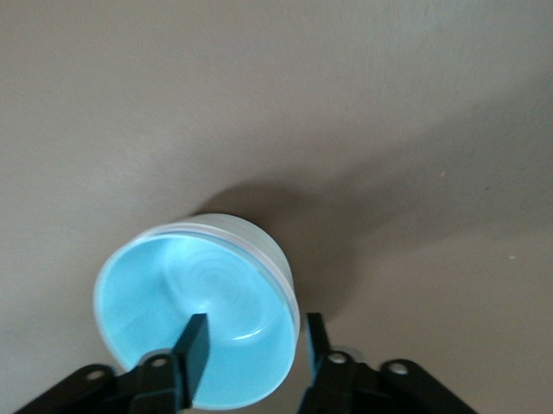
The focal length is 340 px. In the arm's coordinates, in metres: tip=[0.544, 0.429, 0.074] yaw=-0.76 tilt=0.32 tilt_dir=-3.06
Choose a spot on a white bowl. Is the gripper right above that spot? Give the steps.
White bowl: pixel (255, 240)
Spot straight below the gripper: (280, 270)
Gap right in the picture ≈ -0.013 m
Gap up in the picture ≈ 0.025 m
Picture right, in the arm's axes = (cos(yaw), sin(yaw)) = (cos(-0.76), sin(-0.76)) = (0.725, -0.689)
Picture up, in the arm's axes = (-sin(yaw), cos(yaw)) = (0.689, 0.725)
Move = gap right × picture right + gap up × picture up = -0.013 × (0.725, -0.689) + 0.025 × (0.689, 0.725) = (0.008, 0.027) m
Goal = tip + move = (0.544, 0.429) + (0.008, 0.027) = (0.552, 0.456) m
Length of the move = √(0.008² + 0.027²) = 0.028 m
Lined up (within 0.02 m)? 0.028 ≥ 0.02, so no
